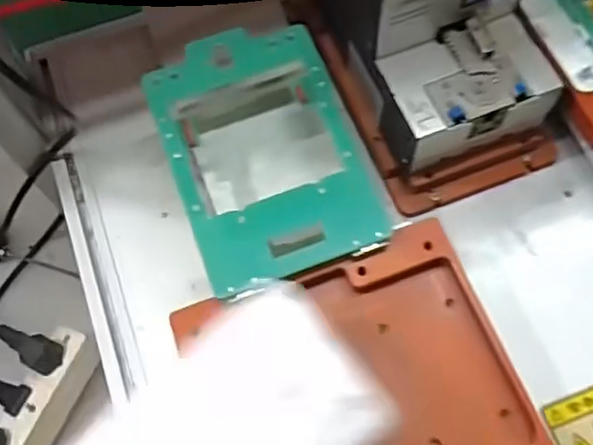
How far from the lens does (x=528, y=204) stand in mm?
521

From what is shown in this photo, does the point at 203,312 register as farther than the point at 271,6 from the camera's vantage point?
No

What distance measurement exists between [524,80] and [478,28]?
5.2 centimetres

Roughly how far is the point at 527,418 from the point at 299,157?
26.0 cm

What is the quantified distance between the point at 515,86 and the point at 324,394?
286mm

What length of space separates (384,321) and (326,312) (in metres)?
0.041

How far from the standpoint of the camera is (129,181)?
53.6cm

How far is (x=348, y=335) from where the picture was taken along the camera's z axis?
43.3 centimetres

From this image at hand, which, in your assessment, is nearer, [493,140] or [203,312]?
[203,312]

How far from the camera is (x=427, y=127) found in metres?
0.459

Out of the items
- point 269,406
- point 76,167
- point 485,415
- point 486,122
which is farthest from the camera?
point 76,167

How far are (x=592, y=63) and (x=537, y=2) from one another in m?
0.073

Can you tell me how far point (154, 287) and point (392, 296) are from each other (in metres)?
0.189

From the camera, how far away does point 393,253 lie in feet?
1.441

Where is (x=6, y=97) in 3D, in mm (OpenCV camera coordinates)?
(-224, -96, 489)

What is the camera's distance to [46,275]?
644mm

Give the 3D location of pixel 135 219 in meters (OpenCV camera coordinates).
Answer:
(-0.133, -0.002, 0.523)

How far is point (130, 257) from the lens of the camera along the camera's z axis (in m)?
0.511

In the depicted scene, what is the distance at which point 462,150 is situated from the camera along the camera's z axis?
1.633 feet

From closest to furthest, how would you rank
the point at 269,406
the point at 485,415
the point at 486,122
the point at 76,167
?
the point at 269,406
the point at 485,415
the point at 486,122
the point at 76,167

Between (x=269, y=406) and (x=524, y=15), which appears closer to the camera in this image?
(x=269, y=406)

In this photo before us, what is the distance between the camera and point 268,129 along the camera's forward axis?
0.530m

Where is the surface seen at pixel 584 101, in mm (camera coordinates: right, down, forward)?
(221, -93, 486)
